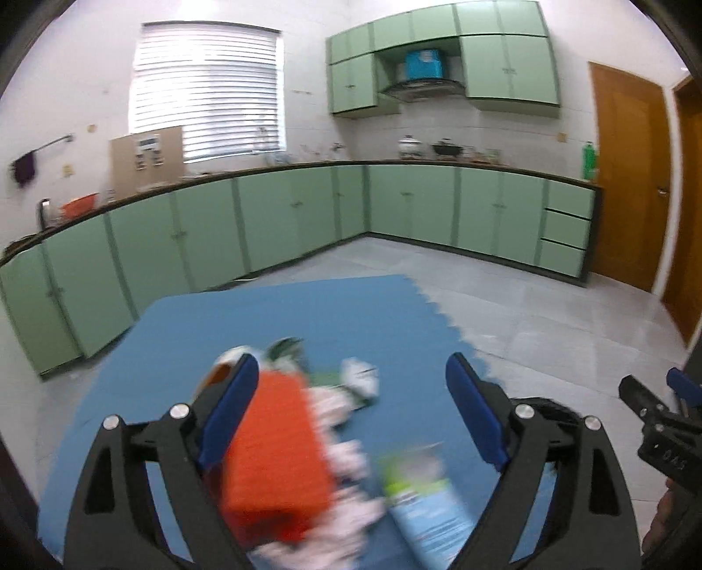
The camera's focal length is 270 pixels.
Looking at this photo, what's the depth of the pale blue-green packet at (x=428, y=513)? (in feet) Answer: 0.5 ft
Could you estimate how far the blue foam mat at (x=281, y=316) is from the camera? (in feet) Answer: 1.4 ft
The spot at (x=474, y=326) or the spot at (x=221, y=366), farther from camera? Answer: the spot at (x=474, y=326)
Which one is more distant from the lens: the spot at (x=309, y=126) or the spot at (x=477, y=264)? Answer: the spot at (x=309, y=126)
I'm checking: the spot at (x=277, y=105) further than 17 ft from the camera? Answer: no
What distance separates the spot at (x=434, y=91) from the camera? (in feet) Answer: 6.5 ft
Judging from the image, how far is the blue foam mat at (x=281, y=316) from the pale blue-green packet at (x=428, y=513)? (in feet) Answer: 1.2 ft
